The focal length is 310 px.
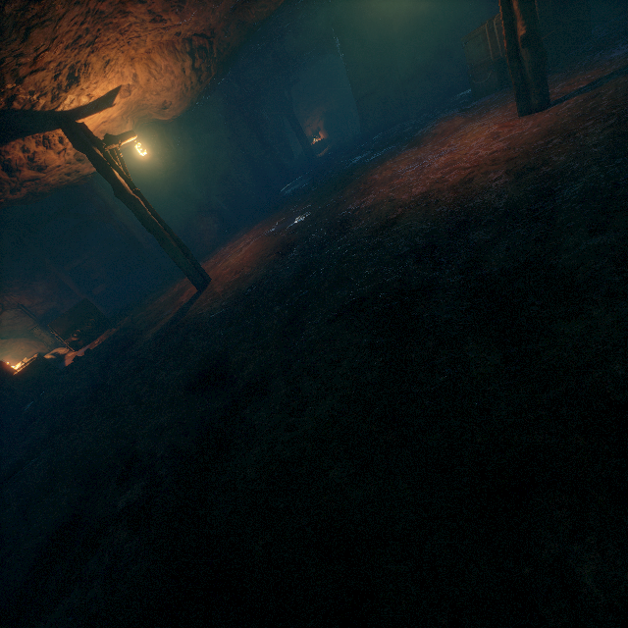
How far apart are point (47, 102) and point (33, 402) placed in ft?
23.7

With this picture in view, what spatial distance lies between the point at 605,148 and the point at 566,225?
180 centimetres

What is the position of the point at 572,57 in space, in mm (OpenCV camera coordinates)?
(6536, -6486, 7938)

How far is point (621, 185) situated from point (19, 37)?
7556mm

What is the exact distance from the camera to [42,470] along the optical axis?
16.7 feet

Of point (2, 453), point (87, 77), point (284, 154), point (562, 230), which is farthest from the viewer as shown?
point (284, 154)

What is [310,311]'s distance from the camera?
466cm

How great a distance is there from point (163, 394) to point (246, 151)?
15.3 m

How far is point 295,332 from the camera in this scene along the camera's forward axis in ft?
14.5

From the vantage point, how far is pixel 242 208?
15.7 meters

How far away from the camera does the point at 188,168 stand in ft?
46.1

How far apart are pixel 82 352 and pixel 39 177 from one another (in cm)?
554

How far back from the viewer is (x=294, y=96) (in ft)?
73.2

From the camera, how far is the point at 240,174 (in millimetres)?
16609

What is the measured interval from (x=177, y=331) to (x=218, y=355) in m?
2.34

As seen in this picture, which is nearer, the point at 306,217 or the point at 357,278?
the point at 357,278

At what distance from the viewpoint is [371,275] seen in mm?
4477

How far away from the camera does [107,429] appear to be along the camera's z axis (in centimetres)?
499

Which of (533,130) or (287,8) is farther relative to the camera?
(287,8)

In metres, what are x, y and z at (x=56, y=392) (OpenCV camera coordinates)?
(-6.69, 2.05, 8.16)

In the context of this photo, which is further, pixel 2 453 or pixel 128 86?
pixel 128 86

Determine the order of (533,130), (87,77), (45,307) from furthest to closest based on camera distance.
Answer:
(45,307)
(87,77)
(533,130)

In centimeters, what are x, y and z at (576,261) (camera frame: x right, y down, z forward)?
(238, -48, 285)
